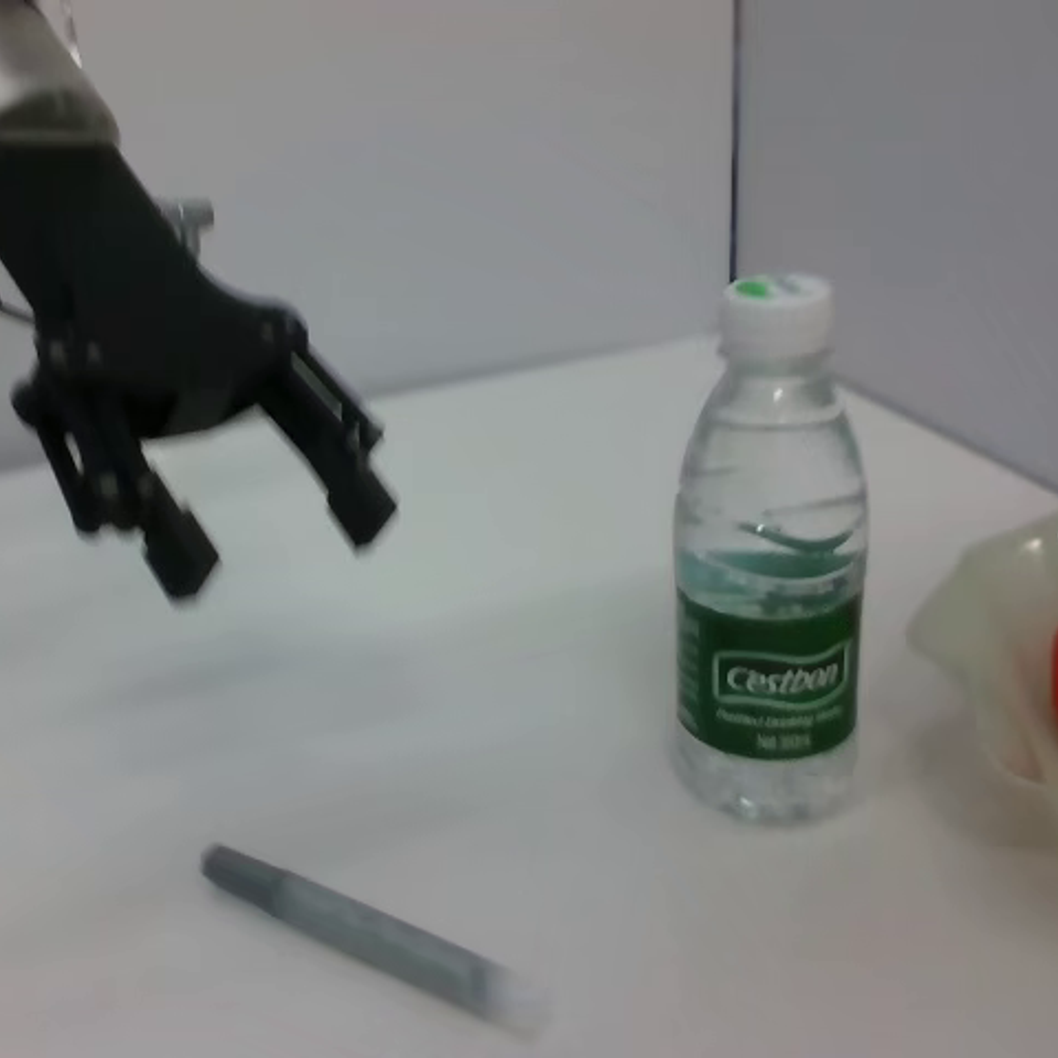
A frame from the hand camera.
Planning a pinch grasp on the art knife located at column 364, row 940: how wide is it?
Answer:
Best guess: 17 millimeters.
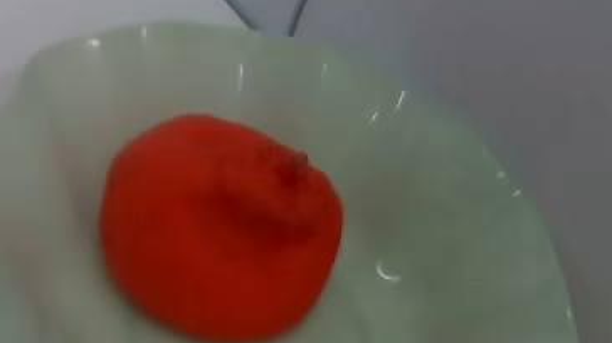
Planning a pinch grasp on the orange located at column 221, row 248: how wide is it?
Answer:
Best guess: 84 millimeters.
